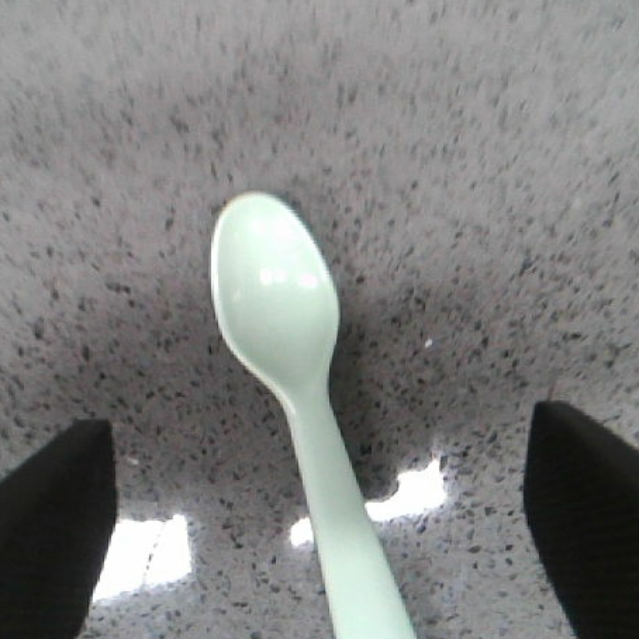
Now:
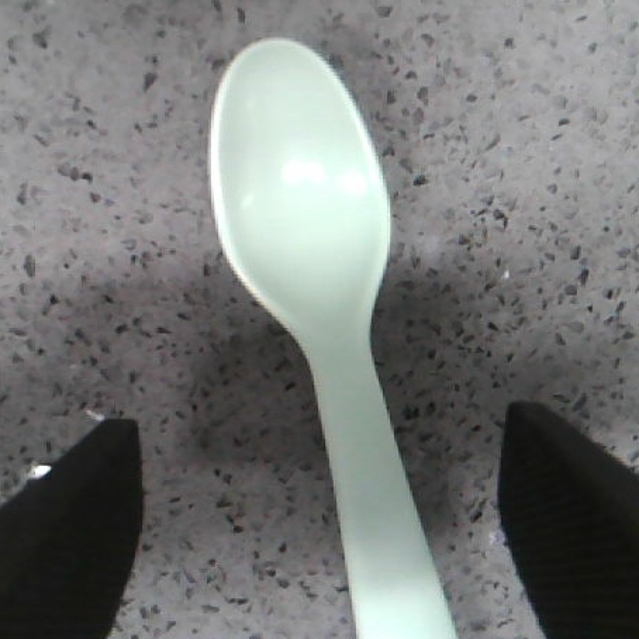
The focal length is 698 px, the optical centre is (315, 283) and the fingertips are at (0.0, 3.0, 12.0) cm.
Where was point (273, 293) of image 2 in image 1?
[258, 364]
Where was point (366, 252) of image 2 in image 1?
[322, 332]
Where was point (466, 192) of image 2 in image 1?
[394, 285]
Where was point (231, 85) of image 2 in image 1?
[224, 224]
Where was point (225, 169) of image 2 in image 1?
[222, 279]
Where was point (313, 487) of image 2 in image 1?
[294, 510]
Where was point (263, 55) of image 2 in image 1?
[245, 205]
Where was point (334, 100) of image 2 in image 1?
[293, 230]
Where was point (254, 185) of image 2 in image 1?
[240, 286]
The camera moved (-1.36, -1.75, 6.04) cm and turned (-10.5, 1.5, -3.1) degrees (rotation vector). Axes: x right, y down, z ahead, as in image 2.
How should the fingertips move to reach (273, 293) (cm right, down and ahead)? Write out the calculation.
Match in image 1: (258, 364)
Lens distortion: small
Without the rotation = (258, 364) rotated by (10.5, -1.5, 3.1) degrees = (239, 232)
Disparity in y = 232 - 293 = -61 px
Pixels from centre = 232 - 283 = -51 px
Depth = (focal length * move down - pixels from centre * move ahead) / disparity = (698 * (-1.75) - (-51) * 6.04) / (-61) = (-1221.5 - (-308.04)) / (-61) = -913.46 / (-61) = 15.0 cm
Right of the camera = (x - centre x) * depth / focal length = (273 - 315) * 15.0 / 698 = -0.9 cm
Down from the camera = (y - centre y) * depth / focal length = (293 - 283) * 15.0 / 698 = 0.2 cm
From the fingertips = (right, down, depth) - fingertips = (-0.9, 0.2, 15.0) - (0.0, 3.0, 12.0) = (-0.9, -2.8, 3.0) cm
Between the fingers? no
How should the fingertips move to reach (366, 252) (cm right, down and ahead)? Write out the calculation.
Match in image 1: (322, 332)
Lens distortion: small
Without the rotation = (322, 332) rotated by (10.5, -1.5, 3.1) degrees = (304, 204)
Disparity in x = 304 - 366 = -62 px
Pixels from centre = 304 - 315 = -11 px
Depth = (focal length * move right - pixels from centre * move ahead) / disparity = (698 * (-1.36) - (-11) * 6.04) / (-62) = (-949.28 - (-66.44)) / (-62) = -882.84 / (-62) = 14.2 cm
Right of the camera = (x - centre x) * depth / focal length = (366 - 315) * 14.2 / 698 = 1.0 cm
Down from the camera = (y - centre y) * depth / focal length = (252 - 283) * 14.2 / 698 = -0.6 cm
From the fingertips = (right, down, depth) - fingertips = (1.0, -0.6, 14.2) - (0.0, 3.0, 12.0) = (1.0, -3.6, 2.2) cm
Between the fingers? no
